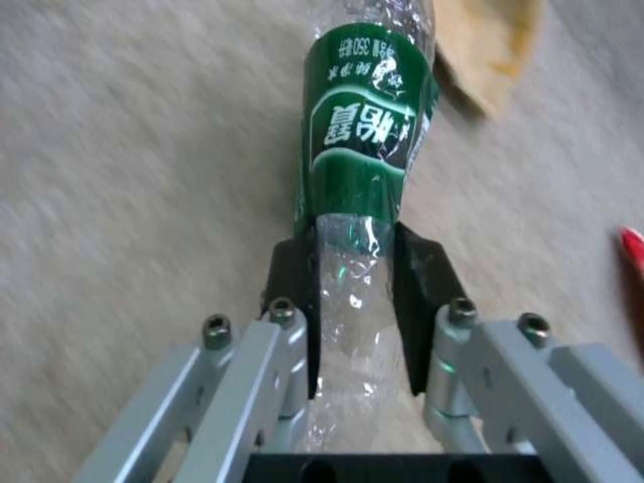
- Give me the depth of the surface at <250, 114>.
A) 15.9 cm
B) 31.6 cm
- A)
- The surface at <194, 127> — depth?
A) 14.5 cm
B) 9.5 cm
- A)
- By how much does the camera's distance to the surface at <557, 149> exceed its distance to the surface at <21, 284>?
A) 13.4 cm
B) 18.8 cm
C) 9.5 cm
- B)
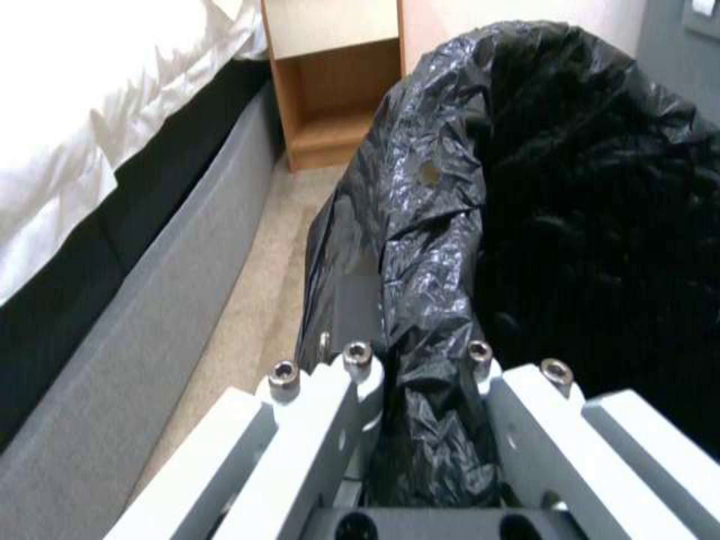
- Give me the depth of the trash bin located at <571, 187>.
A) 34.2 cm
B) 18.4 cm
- B)
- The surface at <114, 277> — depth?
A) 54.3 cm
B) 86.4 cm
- A)
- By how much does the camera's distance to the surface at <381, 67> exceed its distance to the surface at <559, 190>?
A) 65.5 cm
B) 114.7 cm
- B)
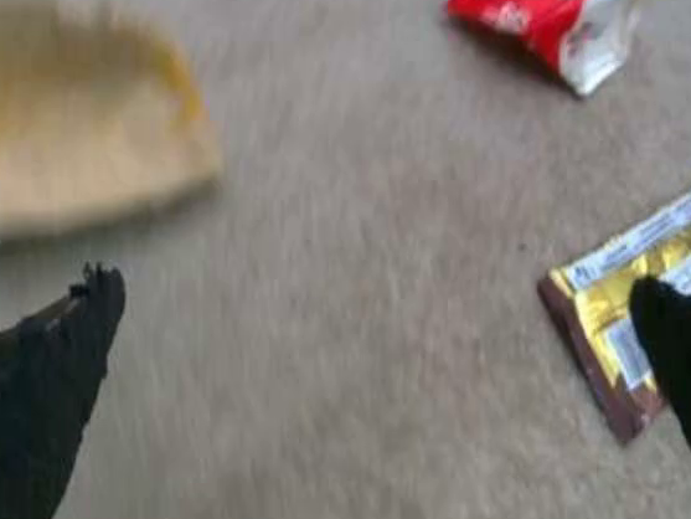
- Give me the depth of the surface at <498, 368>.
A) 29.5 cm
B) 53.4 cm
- A)
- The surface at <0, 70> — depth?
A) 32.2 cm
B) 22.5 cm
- B)
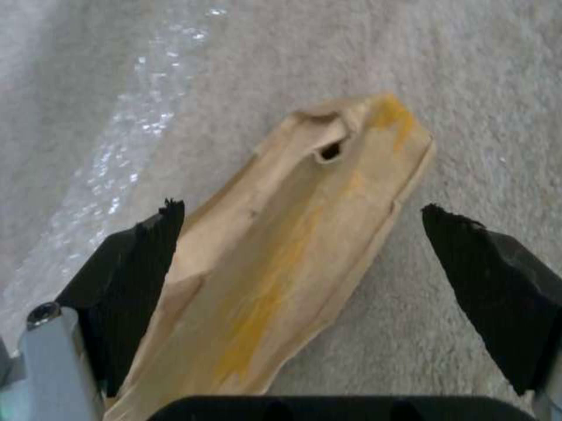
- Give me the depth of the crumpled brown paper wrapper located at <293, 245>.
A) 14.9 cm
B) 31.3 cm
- A)
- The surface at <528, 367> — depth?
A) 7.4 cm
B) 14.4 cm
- A)
